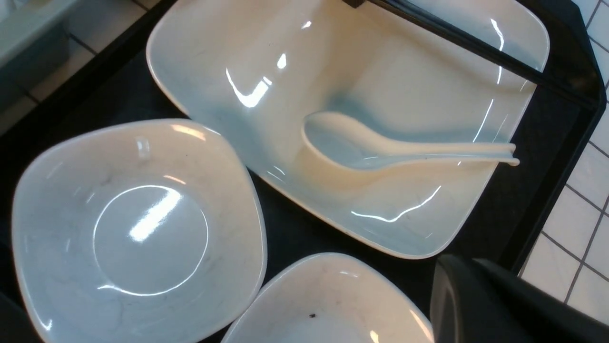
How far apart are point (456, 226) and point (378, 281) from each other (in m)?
0.067

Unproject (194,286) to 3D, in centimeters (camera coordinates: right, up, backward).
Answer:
(-6.3, -6.2, -24.5)

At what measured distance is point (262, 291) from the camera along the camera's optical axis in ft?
0.771

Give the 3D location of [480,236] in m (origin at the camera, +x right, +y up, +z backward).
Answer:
(0.121, -0.042, -0.301)

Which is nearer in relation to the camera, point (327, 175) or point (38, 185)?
point (38, 185)

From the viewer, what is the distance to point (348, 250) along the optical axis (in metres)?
0.277

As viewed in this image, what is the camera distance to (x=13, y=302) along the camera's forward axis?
0.209m

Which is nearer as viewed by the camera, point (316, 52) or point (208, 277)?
point (208, 277)

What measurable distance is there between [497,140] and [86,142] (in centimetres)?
26.8

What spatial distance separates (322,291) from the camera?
257 mm

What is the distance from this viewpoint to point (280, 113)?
11.32 inches

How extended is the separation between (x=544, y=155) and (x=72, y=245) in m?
0.328

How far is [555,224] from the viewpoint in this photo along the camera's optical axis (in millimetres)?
318

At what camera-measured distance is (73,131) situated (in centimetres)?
25.8

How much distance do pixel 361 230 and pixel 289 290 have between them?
5.9 cm

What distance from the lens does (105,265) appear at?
0.241 meters

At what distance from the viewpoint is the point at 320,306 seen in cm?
26.1

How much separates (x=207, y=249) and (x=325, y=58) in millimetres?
156

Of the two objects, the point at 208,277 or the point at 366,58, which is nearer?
the point at 208,277

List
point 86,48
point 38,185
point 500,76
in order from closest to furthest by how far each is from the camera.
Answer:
point 38,185 → point 86,48 → point 500,76

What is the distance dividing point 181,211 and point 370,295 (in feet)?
0.406

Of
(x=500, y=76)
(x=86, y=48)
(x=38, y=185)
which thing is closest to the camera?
(x=38, y=185)

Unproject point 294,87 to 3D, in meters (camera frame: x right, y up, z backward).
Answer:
(-0.008, 0.061, -0.295)
